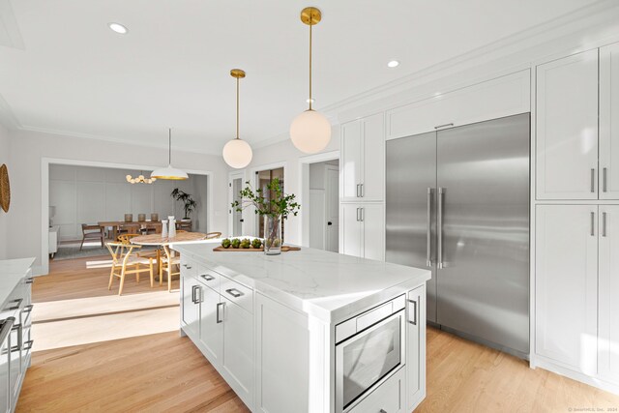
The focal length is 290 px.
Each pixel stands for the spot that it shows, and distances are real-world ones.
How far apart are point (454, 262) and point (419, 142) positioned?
3.95 feet

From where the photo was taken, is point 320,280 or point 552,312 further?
point 552,312

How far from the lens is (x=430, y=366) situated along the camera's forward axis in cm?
225

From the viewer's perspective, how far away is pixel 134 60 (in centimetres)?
260

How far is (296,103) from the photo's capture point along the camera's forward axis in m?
3.75

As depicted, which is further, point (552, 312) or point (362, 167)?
point (362, 167)

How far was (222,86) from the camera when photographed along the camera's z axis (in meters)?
3.17

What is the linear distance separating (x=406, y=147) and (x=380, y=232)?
963 mm

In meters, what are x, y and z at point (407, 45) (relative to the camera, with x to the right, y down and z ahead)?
(0.81, -1.32, 2.36)

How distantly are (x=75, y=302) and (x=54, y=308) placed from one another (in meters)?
0.23

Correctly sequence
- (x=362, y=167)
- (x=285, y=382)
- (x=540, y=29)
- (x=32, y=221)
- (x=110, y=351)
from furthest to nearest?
(x=32, y=221), (x=362, y=167), (x=110, y=351), (x=540, y=29), (x=285, y=382)

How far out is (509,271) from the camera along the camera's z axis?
231cm

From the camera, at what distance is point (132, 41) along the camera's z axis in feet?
7.50

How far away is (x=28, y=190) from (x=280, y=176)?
429 centimetres

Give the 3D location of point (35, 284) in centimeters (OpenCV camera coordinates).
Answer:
(-417, 119, 434)

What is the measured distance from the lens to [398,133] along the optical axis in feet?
9.91

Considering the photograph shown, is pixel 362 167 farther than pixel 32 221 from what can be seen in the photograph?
No

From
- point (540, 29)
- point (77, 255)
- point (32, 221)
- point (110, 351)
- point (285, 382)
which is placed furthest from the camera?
point (77, 255)

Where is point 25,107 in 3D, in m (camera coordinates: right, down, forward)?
(-3.79, -1.32, 3.81)

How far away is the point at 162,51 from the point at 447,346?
11.8 ft

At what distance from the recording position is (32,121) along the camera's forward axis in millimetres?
4406

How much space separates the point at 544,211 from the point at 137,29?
333 cm

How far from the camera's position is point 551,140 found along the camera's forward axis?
210 cm
